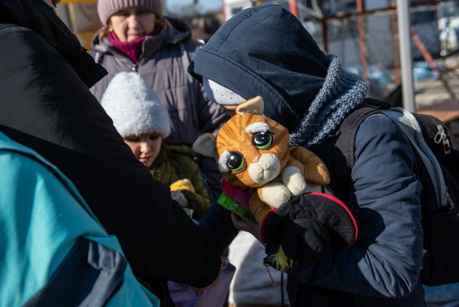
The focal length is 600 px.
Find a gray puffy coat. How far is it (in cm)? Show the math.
Position in the image: (170, 85)
Edges: (97, 35), (219, 190)
Apparent size = √((219 − 97)² + (190 − 35)²) = 197 px
True size ≈ 59.0 cm
Depth = focal length × true size / apparent size = 600 × 59.0 / 197 = 179.7 cm
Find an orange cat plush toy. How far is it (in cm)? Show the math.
Position in the image: (280, 182)
Edges: (227, 122), (332, 245)
Apparent size = √((332 − 227)² + (245 − 122)²) = 162 px
True size ≈ 29.8 cm
Depth = focal length × true size / apparent size = 600 × 29.8 / 162 = 110.4 cm
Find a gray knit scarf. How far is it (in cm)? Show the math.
Position in the image: (329, 105)
Edges: (300, 146), (352, 74)
Apparent size = √((352 − 300)² + (146 − 74)²) = 89 px
True size ≈ 17.7 cm
Depth = focal length × true size / apparent size = 600 × 17.7 / 89 = 119.3 cm
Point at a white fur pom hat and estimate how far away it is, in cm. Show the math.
Position in the image: (134, 106)
Edges: (110, 81), (166, 136)
Apparent size = √((166 − 110)² + (136 − 81)²) = 78 px
True size ≈ 21.3 cm
Depth = focal length × true size / apparent size = 600 × 21.3 / 78 = 163.8 cm
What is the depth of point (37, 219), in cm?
87.5
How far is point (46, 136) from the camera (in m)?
0.95
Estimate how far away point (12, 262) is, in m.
0.87
